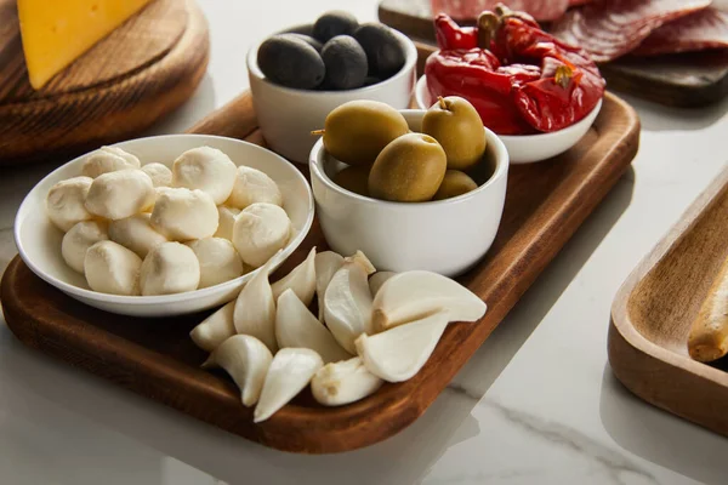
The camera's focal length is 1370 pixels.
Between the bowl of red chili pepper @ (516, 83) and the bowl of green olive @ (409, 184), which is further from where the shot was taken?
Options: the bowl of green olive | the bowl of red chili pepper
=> the bowl of red chili pepper
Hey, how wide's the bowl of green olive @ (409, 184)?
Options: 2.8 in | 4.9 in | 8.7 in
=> 2.8 in
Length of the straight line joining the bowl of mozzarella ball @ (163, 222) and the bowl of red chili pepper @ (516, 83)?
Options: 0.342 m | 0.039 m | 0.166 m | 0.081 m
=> 0.166 m
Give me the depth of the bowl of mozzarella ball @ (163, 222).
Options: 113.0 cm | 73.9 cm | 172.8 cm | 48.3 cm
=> 48.3 cm
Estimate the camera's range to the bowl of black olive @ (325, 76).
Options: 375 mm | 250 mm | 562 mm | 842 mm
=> 562 mm
